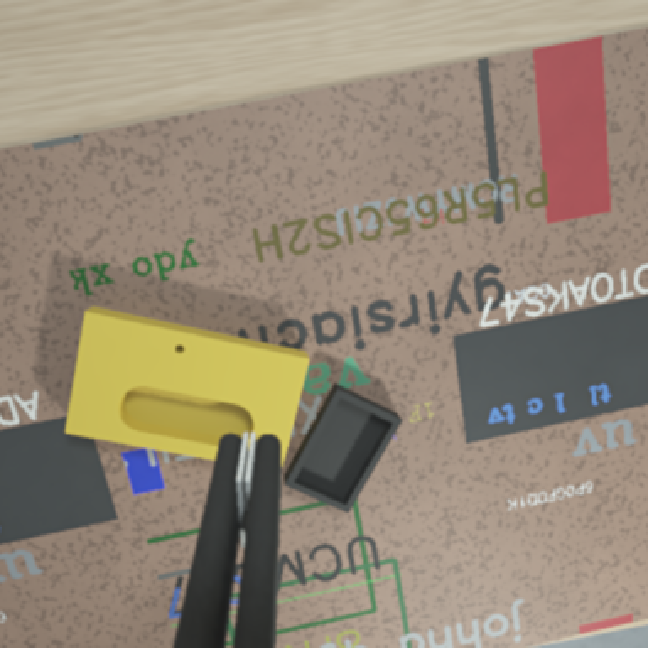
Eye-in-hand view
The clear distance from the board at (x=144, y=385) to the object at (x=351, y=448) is 0.007 meters.
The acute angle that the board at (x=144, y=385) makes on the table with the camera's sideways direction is 14°.
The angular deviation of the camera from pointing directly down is 14°.
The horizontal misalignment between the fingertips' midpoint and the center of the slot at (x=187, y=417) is 0.065 meters.
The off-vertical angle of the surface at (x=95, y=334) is 90°.
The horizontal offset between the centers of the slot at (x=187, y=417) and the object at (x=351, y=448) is 0.096 meters.
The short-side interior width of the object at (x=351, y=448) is 0.037 meters.
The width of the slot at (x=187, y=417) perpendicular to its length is 0.027 meters.
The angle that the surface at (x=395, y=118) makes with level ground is 0°.
